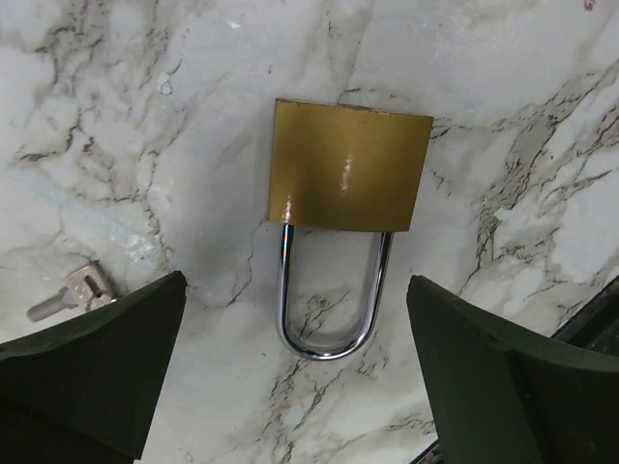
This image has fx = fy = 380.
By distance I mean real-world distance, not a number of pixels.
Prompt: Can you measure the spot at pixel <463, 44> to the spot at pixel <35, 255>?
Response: 0.190 m

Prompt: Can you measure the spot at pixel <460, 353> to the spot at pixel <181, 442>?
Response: 0.174 m

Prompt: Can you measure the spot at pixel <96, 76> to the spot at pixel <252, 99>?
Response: 0.055 m

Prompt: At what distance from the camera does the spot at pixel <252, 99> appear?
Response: 0.140 m

